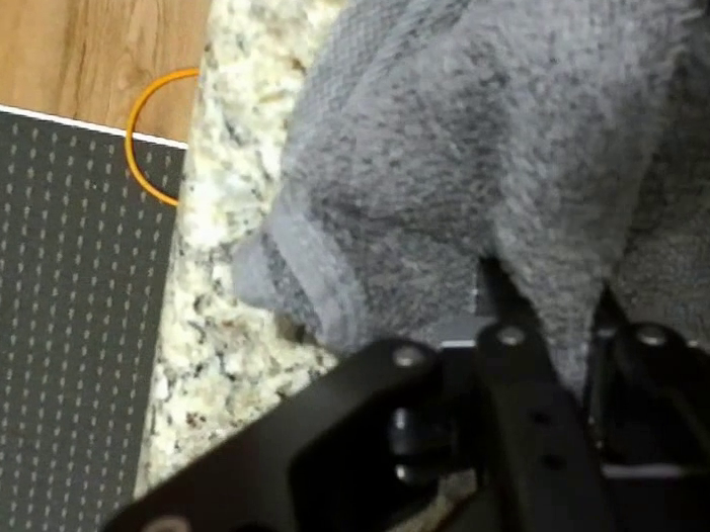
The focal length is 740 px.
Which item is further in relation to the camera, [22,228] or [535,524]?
[22,228]

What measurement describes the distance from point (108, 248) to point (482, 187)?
3.283 ft

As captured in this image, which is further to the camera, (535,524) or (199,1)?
(199,1)

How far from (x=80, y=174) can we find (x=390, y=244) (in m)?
0.97

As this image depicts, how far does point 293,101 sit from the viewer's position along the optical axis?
0.620 feet

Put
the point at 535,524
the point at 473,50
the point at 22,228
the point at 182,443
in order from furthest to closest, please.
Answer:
the point at 22,228 > the point at 182,443 > the point at 473,50 > the point at 535,524

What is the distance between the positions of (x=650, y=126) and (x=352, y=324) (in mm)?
72

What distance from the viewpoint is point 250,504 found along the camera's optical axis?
3.54 inches

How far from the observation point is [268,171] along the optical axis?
195 mm

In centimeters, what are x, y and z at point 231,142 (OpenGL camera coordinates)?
(-3.2, 3.2, -19.3)

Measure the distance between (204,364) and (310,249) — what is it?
0.219 feet

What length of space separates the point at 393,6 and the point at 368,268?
56mm

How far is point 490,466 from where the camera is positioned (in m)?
0.10

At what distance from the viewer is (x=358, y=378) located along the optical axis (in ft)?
0.38

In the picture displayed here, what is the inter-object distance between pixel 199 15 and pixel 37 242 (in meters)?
0.39

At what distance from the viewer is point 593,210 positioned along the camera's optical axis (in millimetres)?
138

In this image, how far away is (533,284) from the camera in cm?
14.1

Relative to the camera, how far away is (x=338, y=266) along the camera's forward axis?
0.518 ft

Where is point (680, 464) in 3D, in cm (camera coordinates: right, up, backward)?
(4.5, -2.7, -10.0)

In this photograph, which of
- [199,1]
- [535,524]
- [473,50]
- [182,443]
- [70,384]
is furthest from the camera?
[70,384]

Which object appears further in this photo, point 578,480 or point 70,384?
point 70,384

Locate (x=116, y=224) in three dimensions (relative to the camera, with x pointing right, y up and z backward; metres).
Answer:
(-0.331, 0.060, -1.066)

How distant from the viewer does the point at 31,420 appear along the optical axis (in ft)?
3.79
